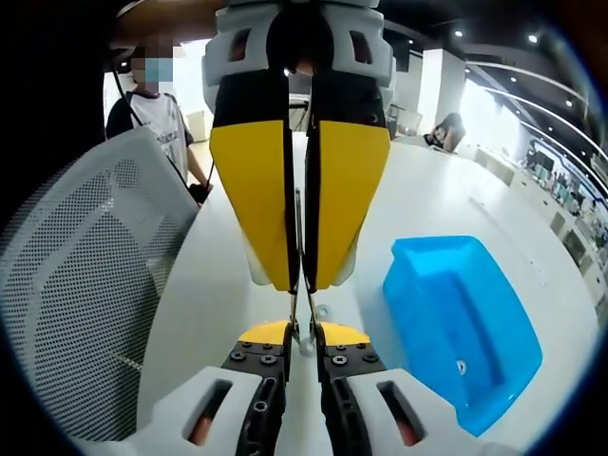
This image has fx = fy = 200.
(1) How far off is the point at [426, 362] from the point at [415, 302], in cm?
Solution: 4.6 centimetres
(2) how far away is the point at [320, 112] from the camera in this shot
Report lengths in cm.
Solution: 4.8 centimetres
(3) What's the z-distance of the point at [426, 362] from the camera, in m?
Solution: 0.098 metres
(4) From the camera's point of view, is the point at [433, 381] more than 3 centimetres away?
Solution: yes
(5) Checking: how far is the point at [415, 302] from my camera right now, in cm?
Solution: 12.1 centimetres
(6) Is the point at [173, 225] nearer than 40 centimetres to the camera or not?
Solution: yes
